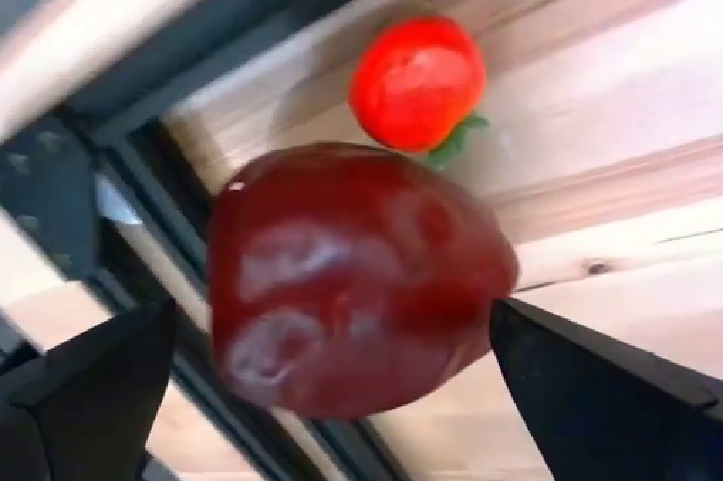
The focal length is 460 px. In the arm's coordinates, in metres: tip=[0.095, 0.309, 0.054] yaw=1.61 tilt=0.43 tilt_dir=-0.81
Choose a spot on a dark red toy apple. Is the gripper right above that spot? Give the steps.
Dark red toy apple: pixel (354, 301)
Going straight down, the gripper lands at: (339, 321)
Error right in the picture ~ 0.003 m
Error up in the picture ~ 0.009 m
Picture right, in the arm's axes = (cos(yaw), sin(yaw)) = (cos(1.61), sin(1.61)) = (-0.039, 0.999)
Picture up, in the arm's axes = (-sin(yaw), cos(yaw)) = (-0.999, -0.039)
Move = error right * picture right + error up * picture up = 0.003 * (-0.039, 0.999) + 0.009 * (-0.999, -0.039) = (-0.009, 0.003) m
New position = tip + move = (0.095, 0.309) + (-0.009, 0.003) = (0.086, 0.312) m
Length of the move = sqrt((-0.009)**2 + 0.003**2) = 0.009 m
Lined up (within 0.02 m)? 0.009 < 0.02, so yes
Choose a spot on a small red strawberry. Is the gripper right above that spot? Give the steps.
Small red strawberry: pixel (416, 80)
Going straight down, the gripper lands at: (339, 321)
Error right in the picture ~ 0.007 m
Error up in the picture ~ 0.048 m
Picture right, in the arm's axes = (cos(yaw), sin(yaw)) = (cos(1.61), sin(1.61)) = (-0.039, 0.999)
Picture up, in the arm's axes = (-sin(yaw), cos(yaw)) = (-0.999, -0.039)
Move = error right * picture right + error up * picture up = 0.007 * (-0.039, 0.999) + 0.048 * (-0.999, -0.039) = (-0.048, 0.005) m
New position = tip + move = (0.095, 0.309) + (-0.048, 0.005) = (0.047, 0.314) m
Length of the move = sqrt((-0.048)**2 + 0.005**2) = 0.048 m
Lined up (within 0.02 m)? 0.048 >= 0.02, so no
